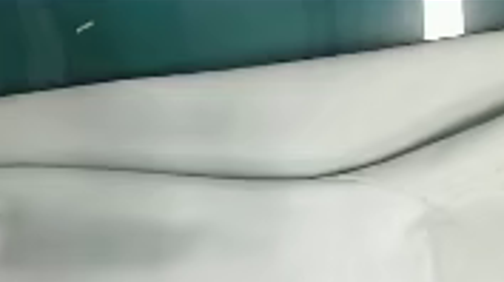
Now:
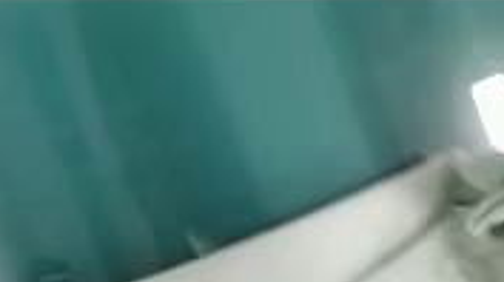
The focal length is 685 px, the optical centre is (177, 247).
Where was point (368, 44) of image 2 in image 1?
out of view
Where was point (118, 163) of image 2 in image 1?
out of view
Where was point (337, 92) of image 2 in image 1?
out of view
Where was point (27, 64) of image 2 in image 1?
out of view
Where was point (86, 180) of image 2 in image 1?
out of view
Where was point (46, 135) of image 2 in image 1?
out of view
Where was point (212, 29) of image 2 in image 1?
out of view
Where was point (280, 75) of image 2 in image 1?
out of view
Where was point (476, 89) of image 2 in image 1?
out of view
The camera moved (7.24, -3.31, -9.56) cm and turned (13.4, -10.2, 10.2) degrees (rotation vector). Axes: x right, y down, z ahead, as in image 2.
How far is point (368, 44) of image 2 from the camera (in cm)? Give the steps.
Same point in image 1: out of view, so can't triangulate
Depth by eye ~ 39.3 cm
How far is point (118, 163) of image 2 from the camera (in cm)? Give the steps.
Same point in image 1: out of view, so can't triangulate
Depth by eye ~ 36.5 cm
